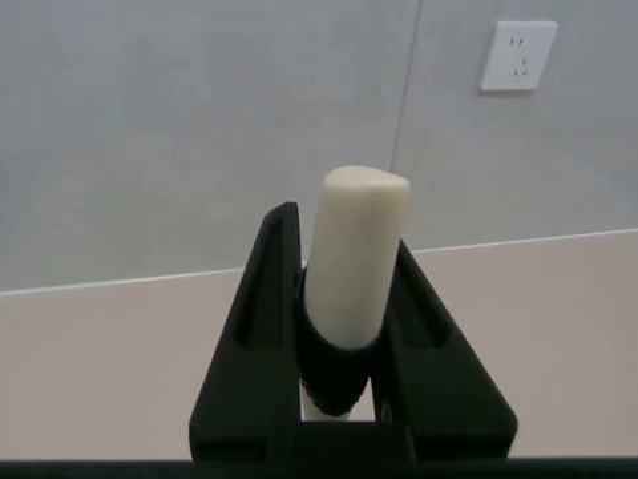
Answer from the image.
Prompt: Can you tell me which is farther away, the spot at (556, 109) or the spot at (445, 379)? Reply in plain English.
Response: Checking the spot at (556, 109) against the spot at (445, 379), the farther from the camera turns out to be the spot at (556, 109).

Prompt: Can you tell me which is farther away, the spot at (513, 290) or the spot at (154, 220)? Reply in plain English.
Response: Checking the spot at (513, 290) against the spot at (154, 220), the farther from the camera turns out to be the spot at (513, 290).

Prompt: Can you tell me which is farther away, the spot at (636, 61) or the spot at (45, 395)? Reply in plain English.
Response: Checking the spot at (636, 61) against the spot at (45, 395), the farther from the camera turns out to be the spot at (636, 61).

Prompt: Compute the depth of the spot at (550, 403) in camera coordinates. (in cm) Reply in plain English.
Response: The distance from the camera to the spot at (550, 403) is 50.7 centimeters.

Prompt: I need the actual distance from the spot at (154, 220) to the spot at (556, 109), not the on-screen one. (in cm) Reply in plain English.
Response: The Euclidean distance from the spot at (154, 220) to the spot at (556, 109) measures 59.4 centimeters.

